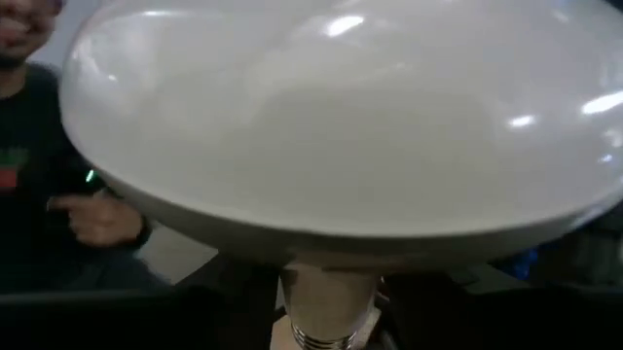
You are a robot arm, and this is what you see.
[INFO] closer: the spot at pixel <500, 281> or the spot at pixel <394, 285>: the spot at pixel <500, 281>
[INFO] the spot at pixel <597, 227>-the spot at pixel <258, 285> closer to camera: the spot at pixel <258, 285>
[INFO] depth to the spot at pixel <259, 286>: 2.7 inches
